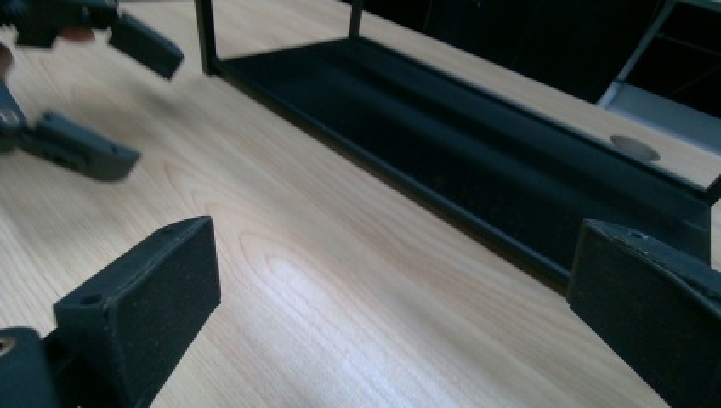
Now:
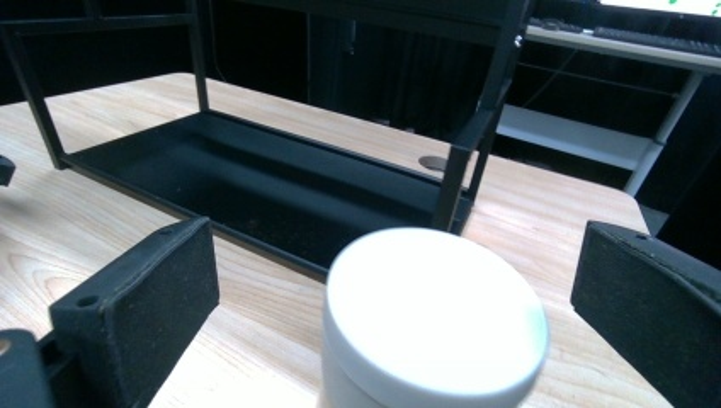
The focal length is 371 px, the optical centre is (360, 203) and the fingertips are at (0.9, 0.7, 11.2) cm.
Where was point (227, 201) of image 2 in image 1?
[401, 145]
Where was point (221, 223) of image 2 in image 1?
[404, 173]
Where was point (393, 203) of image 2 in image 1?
[603, 186]
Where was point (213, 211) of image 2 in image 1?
[389, 155]
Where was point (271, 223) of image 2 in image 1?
[462, 186]
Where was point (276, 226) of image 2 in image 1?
[469, 192]
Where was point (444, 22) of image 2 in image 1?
out of view
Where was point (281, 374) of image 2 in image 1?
out of view
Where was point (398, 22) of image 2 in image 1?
out of view
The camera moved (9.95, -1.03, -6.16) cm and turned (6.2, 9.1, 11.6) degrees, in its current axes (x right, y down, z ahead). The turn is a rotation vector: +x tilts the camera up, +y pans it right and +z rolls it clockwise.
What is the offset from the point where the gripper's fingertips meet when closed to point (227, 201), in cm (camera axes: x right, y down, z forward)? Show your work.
Match in image 1: (401, 145)
Lens distortion: small
With the camera's turn undone = (401, 145) rotated by (-6.2, -9.1, -11.6) degrees = (334, 184)
Parallax in x = 334 - 227 = 107 px
Pixels from centre = 334 - 360 = -26 px
Depth = (focal length * move right - pixels from centre * move ahead) / parallax = (371 * 9.95 - (-26) * (-6.16)) / 107 = (3691.45 - 160.16) / 107 = 3531.29 / 107 = 33.0 cm
Right of the camera = (x - centre x) * depth / focal length = (227 - 360) * 33.0 / 371 = -11.8 cm
Down from the camera = (y - centre y) * depth / focal length = (201 - 203) * 33.0 / 371 = -0.2 cm
From the fingertips = (right, down, depth) - fingertips = (-11.8, -0.2, 33.0) - (0.9, 0.7, 11.2) = (-12.7, -0.9, 21.8) cm
Between the fingers? no
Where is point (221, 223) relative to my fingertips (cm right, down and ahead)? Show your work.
Match in image 1: (404, 173)
Lens distortion: small
With the camera's turn undone = (404, 173) rotated by (-6.2, -9.1, -11.6) degrees = (342, 211)
Parallax in x = 342 - 221 = 121 px
Pixels from centre = 342 - 360 = -18 px
Depth = (focal length * move right - pixels from centre * move ahead) / parallax = (371 * 9.95 - (-18) * (-6.16)) / 121 = (3691.45 - 110.88) / 121 = 3580.57 / 121 = 29.6 cm
Right of the camera = (x - centre x) * depth / focal length = (221 - 360) * 29.6 / 371 = -11.1 cm
Down from the camera = (y - centre y) * depth / focal length = (223 - 203) * 29.6 / 371 = 1.6 cm
From the fingertips = (right, down, depth) - fingertips = (-11.1, 1.6, 29.6) - (0.9, 0.7, 11.2) = (-12.0, 0.9, 18.4) cm
Between the fingers? no
